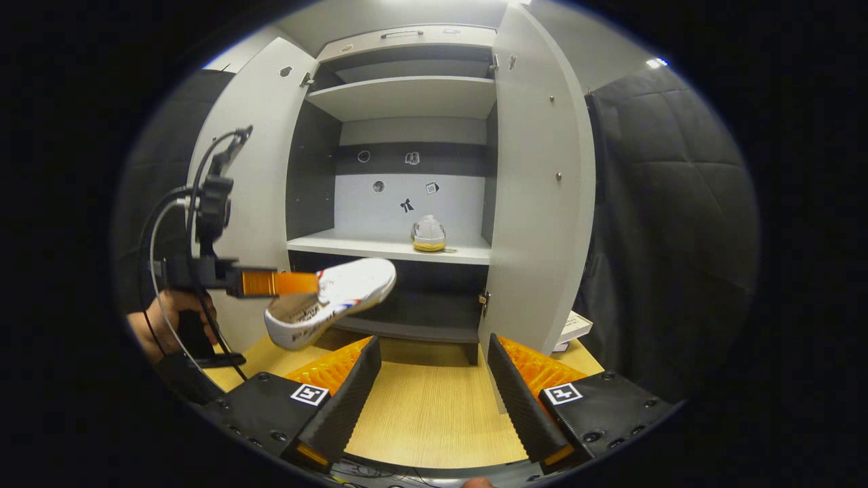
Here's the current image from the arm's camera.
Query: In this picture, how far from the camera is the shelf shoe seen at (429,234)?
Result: 41.3 cm
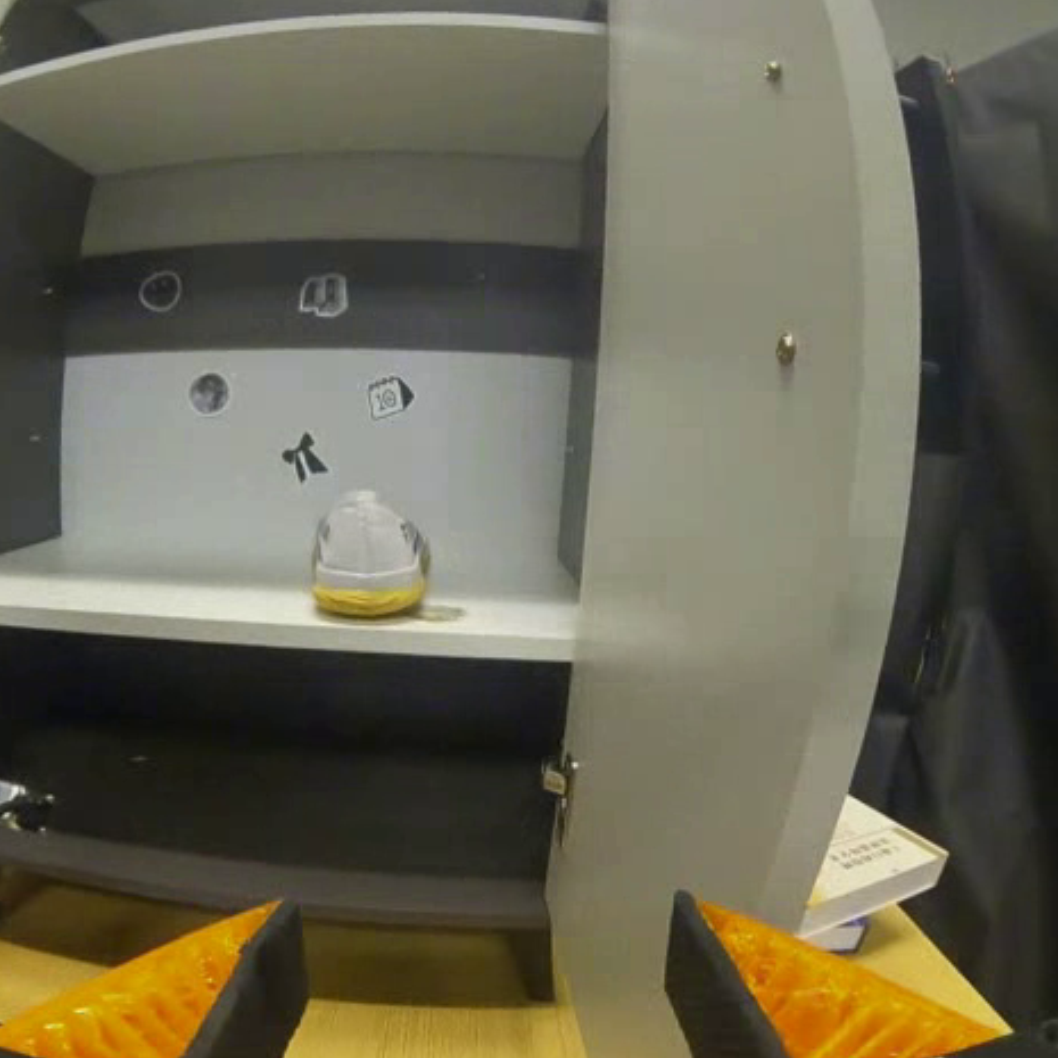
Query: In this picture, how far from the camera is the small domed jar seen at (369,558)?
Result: 39.5 cm
